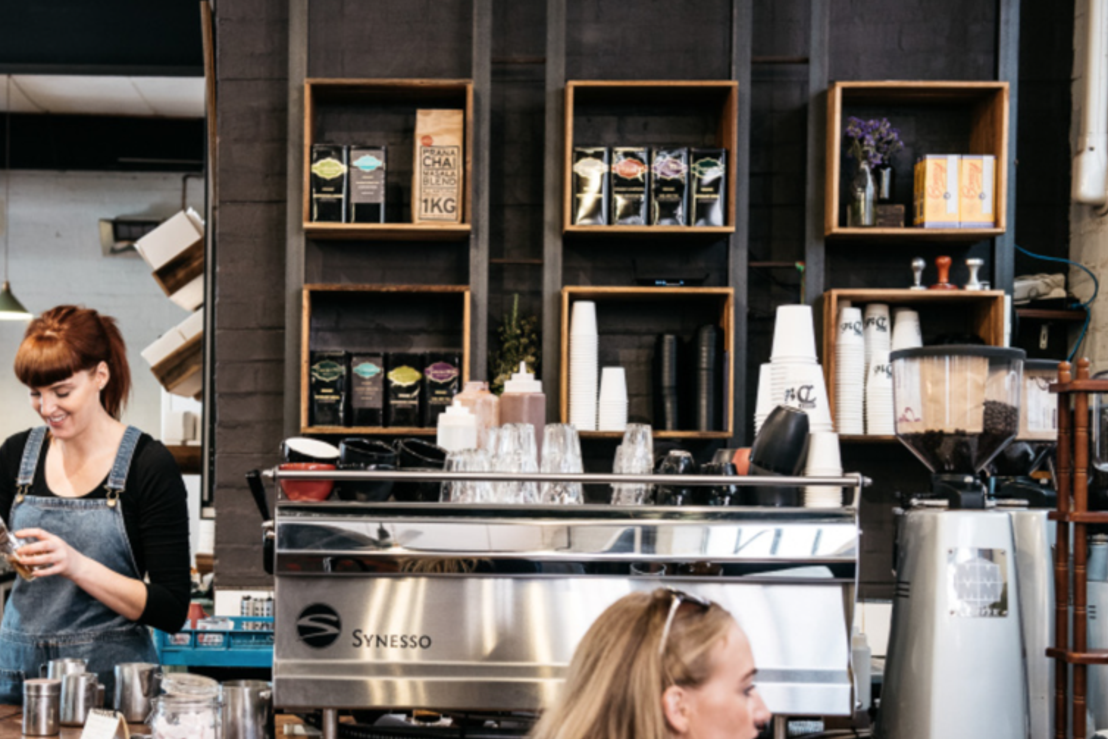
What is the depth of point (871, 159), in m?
4.105
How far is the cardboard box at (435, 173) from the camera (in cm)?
409.8
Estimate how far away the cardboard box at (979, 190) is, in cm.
401.6
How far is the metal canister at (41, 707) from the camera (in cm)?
238.5
